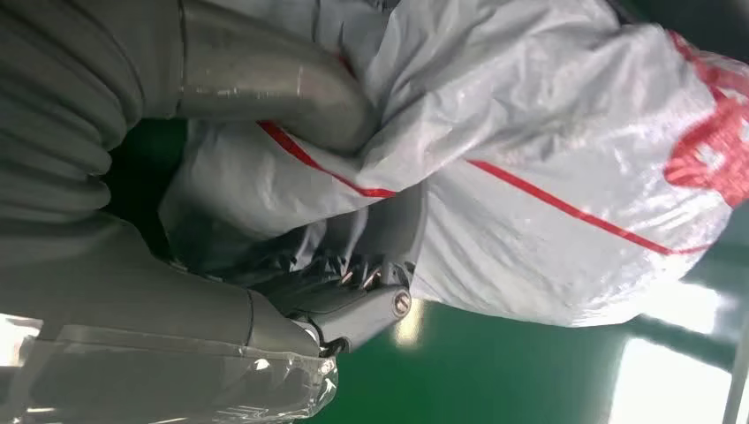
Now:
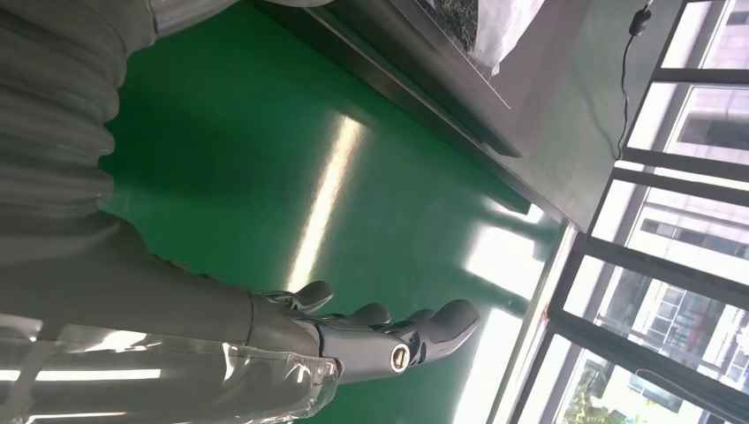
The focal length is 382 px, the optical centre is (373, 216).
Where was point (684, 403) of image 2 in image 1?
out of view
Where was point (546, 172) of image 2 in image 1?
out of view
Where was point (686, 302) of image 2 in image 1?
out of view
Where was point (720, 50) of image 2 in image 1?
out of view
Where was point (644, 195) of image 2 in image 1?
out of view
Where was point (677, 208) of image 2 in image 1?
out of view
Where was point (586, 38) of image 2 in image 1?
out of view
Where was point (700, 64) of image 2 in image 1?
out of view
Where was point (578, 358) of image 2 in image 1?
out of view
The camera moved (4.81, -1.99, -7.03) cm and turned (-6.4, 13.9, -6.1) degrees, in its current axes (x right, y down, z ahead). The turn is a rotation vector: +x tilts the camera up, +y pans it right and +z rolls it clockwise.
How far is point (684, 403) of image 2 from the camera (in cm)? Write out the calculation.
In image 1: out of view, so can't triangulate
Depth: about 177.9 cm
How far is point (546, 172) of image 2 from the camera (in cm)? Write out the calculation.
In image 1: out of view, so can't triangulate
Depth: about 40.4 cm
